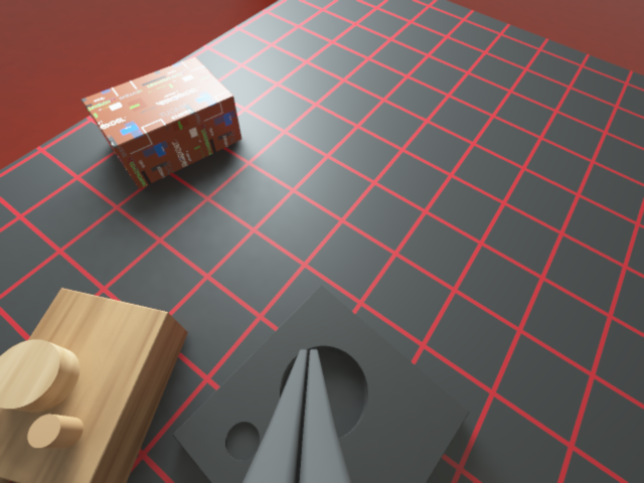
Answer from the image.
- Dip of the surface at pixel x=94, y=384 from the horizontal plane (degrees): 0
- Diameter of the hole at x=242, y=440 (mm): 19
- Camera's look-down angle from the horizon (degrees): 59
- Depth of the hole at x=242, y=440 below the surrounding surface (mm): 3
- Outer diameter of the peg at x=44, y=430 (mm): 13
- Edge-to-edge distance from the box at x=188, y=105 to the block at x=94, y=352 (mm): 106
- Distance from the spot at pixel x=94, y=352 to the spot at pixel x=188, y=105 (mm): 192
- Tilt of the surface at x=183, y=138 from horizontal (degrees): 90
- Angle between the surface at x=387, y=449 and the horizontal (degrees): 0
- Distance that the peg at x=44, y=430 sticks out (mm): 19
